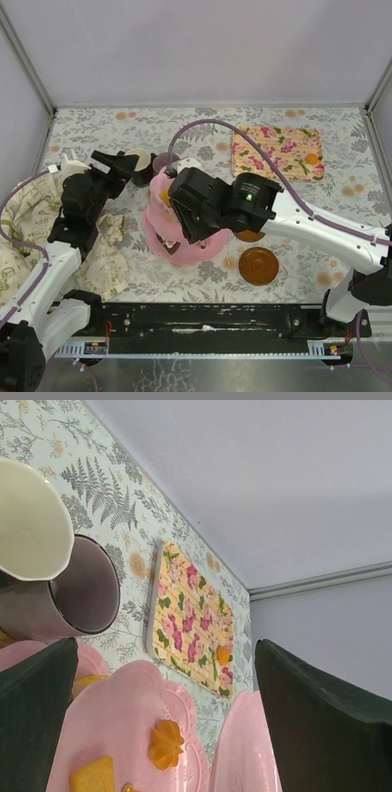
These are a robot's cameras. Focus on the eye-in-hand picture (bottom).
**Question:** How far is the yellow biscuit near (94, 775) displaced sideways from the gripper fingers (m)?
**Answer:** 0.051 m to the left

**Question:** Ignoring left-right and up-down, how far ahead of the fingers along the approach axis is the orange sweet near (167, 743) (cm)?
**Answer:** 1.9 cm

